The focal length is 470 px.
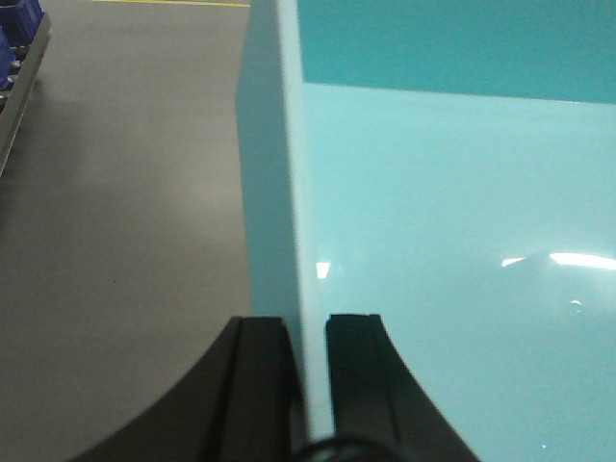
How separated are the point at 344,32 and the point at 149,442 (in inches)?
7.24

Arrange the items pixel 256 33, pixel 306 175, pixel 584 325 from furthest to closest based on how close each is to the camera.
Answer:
1. pixel 584 325
2. pixel 256 33
3. pixel 306 175

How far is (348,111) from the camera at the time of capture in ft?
0.758

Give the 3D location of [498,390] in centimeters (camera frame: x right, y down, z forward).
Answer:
(8.5, 7.6, 20.3)

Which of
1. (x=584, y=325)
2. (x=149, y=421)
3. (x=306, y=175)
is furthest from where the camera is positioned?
(x=584, y=325)

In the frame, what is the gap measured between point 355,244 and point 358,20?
97 millimetres

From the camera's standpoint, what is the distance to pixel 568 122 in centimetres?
25.4

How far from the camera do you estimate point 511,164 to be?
0.236m

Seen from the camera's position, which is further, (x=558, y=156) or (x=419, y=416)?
(x=558, y=156)

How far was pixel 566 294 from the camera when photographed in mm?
226

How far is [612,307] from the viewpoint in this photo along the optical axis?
217mm

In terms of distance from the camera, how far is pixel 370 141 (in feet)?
0.741

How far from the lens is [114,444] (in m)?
0.068

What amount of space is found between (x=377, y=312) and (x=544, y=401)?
0.268ft

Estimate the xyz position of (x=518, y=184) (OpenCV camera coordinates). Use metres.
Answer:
(0.108, -0.012, 0.232)

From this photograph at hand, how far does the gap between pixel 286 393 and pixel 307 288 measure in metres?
0.021

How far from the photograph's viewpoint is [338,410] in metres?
0.077

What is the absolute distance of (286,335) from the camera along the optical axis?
101 millimetres

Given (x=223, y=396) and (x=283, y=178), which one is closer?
(x=223, y=396)

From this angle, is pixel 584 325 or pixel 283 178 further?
pixel 584 325

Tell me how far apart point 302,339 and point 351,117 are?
15.6cm

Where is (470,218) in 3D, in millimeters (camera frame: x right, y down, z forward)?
(81, 4, 223)
